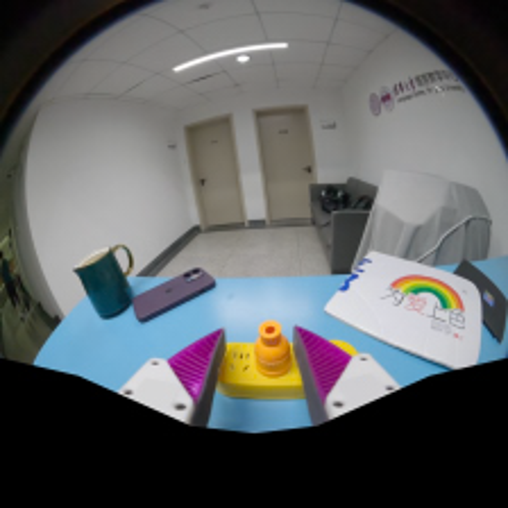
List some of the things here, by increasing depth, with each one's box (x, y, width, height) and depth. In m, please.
1. orange plastic bottle: [254, 320, 39, 56], 0.144 m
2. yellow power strip: [218, 340, 138, 59], 0.159 m
3. teal ceramic mug: [75, 245, 59, 73], 0.276 m
4. purple smartphone: [134, 268, 81, 54], 0.358 m
5. gray sofa: [311, 177, 65, 97], 1.444 m
6. black bag: [320, 186, 29, 27], 2.321 m
7. beige door: [256, 109, 59, 111], 2.936 m
8. beige door: [186, 118, 59, 109], 3.137 m

